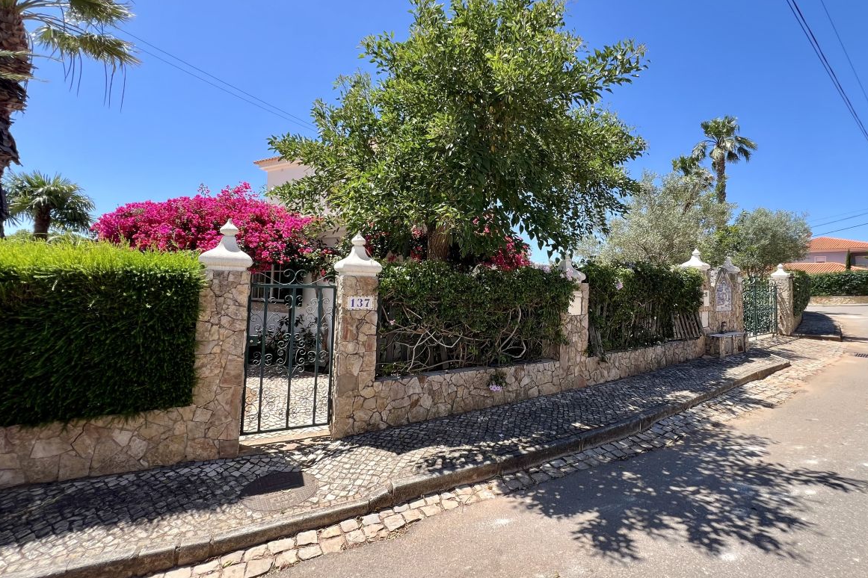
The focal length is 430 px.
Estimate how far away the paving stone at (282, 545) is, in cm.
327.7
